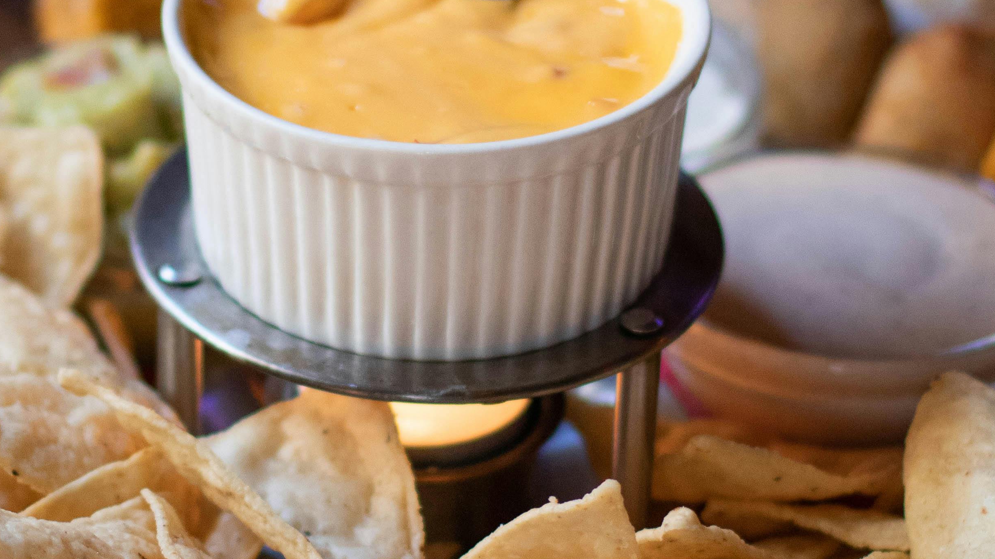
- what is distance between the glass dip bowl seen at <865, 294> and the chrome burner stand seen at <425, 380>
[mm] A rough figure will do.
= 104
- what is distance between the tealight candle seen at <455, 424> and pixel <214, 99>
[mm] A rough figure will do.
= 84
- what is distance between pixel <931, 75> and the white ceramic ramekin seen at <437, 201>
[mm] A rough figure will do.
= 183
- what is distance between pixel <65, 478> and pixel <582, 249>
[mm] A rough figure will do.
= 99
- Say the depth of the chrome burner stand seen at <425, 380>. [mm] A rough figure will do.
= 508
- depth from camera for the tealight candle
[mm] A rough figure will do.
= 549
